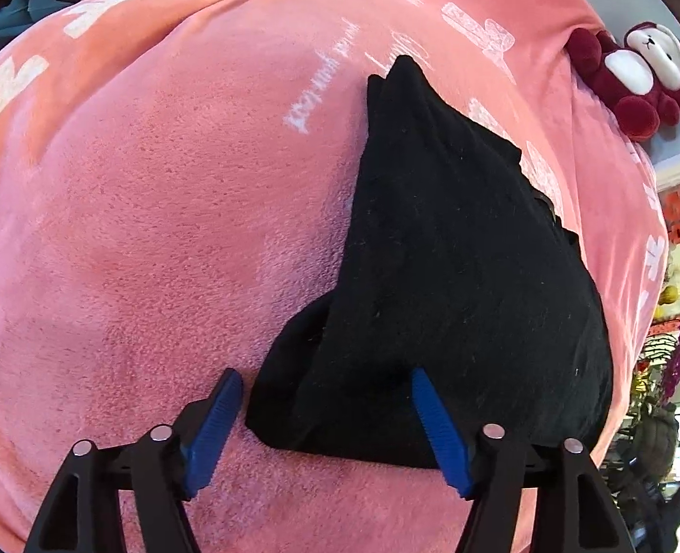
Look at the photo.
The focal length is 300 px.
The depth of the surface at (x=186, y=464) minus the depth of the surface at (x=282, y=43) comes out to -12.0 centimeters.
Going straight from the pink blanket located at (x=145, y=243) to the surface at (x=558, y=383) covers 30.2 centimeters.
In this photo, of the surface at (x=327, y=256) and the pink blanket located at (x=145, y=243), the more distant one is the surface at (x=327, y=256).
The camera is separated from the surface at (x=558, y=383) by 19.1 centimeters.
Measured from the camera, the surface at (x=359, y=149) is 16.5 centimeters away.
